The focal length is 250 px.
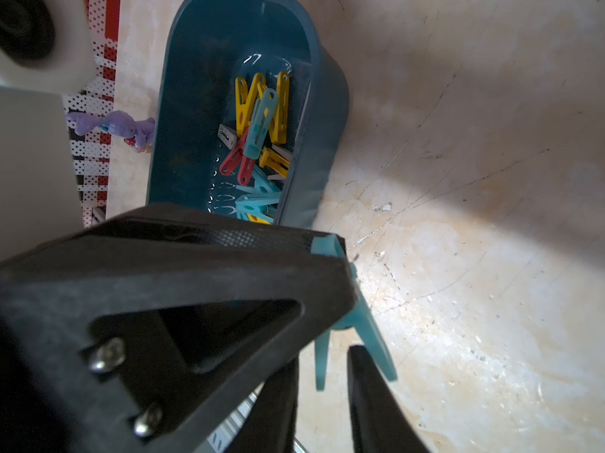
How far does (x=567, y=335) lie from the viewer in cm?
13.3

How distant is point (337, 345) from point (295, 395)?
0.14 m

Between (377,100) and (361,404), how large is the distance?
17.9 cm

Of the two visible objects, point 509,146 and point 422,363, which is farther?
point 422,363

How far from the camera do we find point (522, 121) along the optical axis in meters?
0.14

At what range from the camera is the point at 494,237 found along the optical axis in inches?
5.87

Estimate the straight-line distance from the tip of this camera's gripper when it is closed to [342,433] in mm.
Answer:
188

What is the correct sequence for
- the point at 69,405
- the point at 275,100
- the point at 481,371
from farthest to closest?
the point at 275,100 → the point at 481,371 → the point at 69,405

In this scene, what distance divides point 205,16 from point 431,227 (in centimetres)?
23.1

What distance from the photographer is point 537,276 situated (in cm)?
13.8

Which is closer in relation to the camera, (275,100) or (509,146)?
(509,146)

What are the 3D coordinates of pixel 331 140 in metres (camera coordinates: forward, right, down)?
(0.184, 0.022, -0.058)

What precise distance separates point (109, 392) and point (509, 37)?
0.744 ft

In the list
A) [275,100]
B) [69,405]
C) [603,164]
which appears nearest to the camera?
[69,405]

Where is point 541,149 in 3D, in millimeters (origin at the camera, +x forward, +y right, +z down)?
(132, 133, -40)

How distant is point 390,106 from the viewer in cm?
17.8

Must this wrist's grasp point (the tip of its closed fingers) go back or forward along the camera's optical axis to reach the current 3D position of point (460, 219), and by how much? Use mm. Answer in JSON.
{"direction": "forward", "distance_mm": 64}

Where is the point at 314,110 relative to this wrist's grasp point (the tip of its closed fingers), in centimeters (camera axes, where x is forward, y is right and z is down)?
(4.9, -0.4, -11.2)

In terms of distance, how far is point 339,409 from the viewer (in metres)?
0.23

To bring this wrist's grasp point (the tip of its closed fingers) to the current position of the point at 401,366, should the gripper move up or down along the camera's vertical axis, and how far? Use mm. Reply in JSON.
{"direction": "down", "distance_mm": 51}

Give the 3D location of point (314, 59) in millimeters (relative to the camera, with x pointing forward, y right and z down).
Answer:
(137, 7, -85)

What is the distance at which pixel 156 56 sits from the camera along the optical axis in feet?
1.17

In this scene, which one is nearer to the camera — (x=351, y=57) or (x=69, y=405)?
(x=69, y=405)

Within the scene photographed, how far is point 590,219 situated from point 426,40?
0.14 meters

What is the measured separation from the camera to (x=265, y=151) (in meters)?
0.23

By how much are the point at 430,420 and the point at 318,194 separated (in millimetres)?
180

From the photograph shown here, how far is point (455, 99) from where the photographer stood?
0.15 metres
